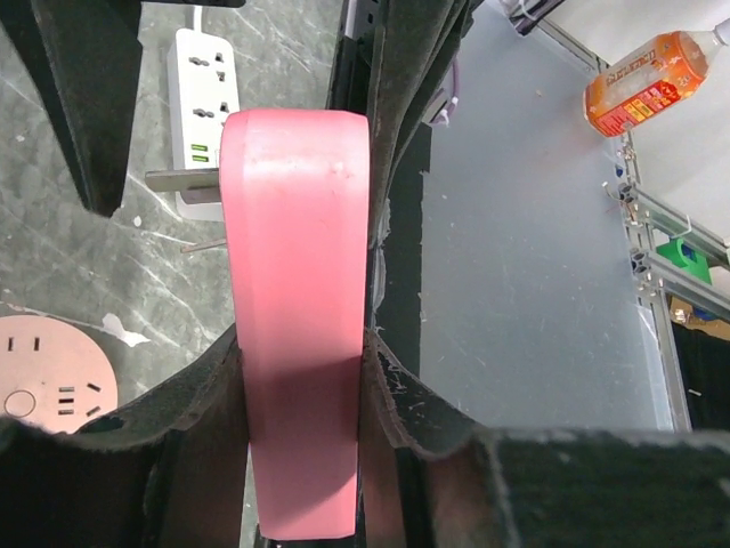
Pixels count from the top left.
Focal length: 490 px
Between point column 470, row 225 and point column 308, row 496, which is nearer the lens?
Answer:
point column 308, row 496
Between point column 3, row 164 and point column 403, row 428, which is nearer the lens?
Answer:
point column 403, row 428
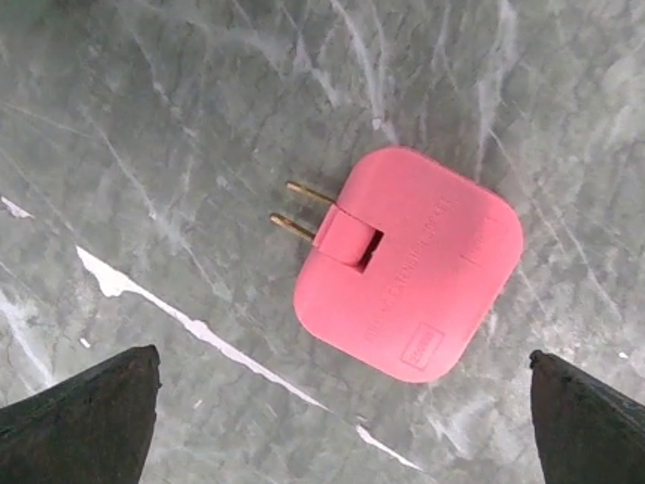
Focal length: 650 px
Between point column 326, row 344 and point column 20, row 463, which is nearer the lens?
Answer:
point column 20, row 463
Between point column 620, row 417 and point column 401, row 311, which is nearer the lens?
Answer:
point column 620, row 417
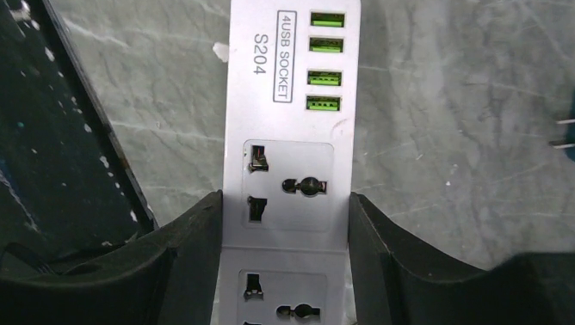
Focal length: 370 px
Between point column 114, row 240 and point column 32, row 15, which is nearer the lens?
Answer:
point column 32, row 15
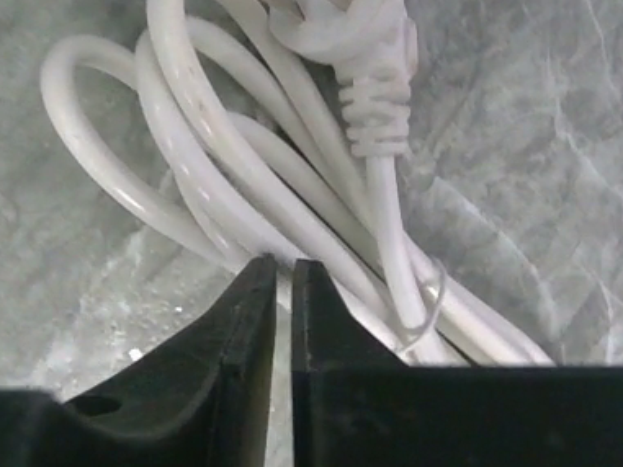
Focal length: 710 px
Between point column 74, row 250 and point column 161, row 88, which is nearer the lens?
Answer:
point column 161, row 88
